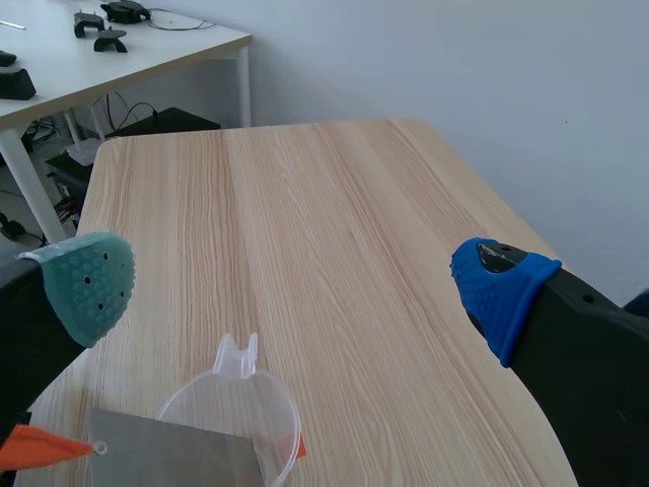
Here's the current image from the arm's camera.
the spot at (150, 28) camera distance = 107.7 cm
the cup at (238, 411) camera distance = 32.8 cm
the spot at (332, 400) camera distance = 36.1 cm
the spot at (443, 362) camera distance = 39.4 cm
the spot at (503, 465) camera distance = 32.5 cm
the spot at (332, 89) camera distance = 104.9 cm
